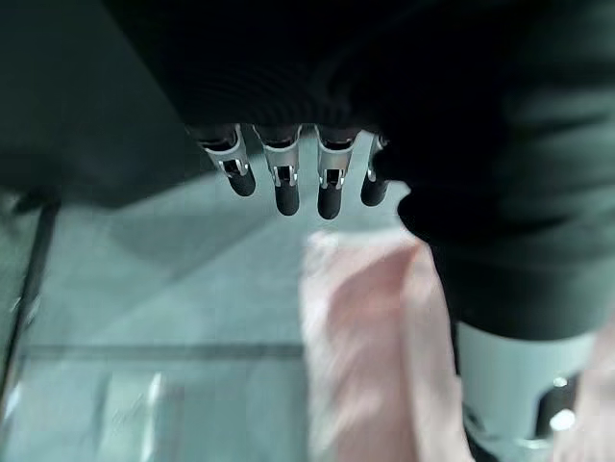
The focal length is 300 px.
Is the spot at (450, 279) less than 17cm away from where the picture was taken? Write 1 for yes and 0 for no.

1

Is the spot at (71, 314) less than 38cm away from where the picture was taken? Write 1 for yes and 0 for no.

0

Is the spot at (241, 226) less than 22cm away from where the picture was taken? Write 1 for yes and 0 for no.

0

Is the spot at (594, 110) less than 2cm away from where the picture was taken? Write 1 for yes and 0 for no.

0

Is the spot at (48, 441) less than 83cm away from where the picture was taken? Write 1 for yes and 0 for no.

1

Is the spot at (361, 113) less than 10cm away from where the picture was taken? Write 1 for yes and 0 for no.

1

